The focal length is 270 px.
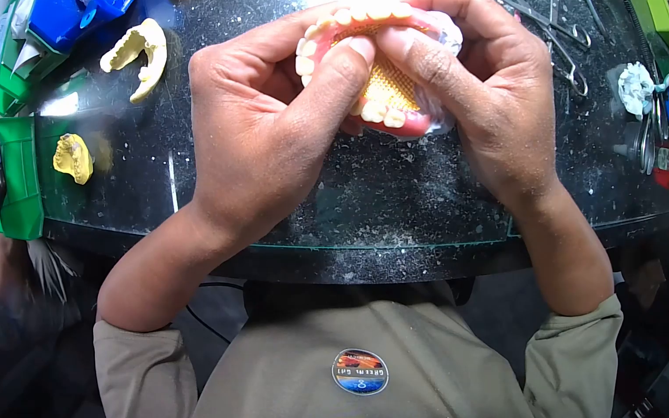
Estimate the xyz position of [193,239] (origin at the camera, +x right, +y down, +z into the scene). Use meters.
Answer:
(-0.071, 0.017, 0.123)

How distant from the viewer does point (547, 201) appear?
11.5 cm

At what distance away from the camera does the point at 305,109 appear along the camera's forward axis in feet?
0.286

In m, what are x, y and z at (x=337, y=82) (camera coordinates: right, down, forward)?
(0.001, -0.044, 0.088)

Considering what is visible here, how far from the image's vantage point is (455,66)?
9.0 centimetres

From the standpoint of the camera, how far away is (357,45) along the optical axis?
0.320 ft

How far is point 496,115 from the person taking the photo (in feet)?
0.296

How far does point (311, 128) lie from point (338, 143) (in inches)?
3.79

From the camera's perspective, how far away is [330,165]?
0.612ft

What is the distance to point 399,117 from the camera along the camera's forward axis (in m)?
0.109

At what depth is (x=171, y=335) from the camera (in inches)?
7.91

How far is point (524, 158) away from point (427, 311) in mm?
225

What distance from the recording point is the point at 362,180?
18.9 cm

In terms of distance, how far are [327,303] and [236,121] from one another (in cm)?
25.2

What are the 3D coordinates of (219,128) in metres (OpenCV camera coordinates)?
(-0.042, -0.029, 0.089)
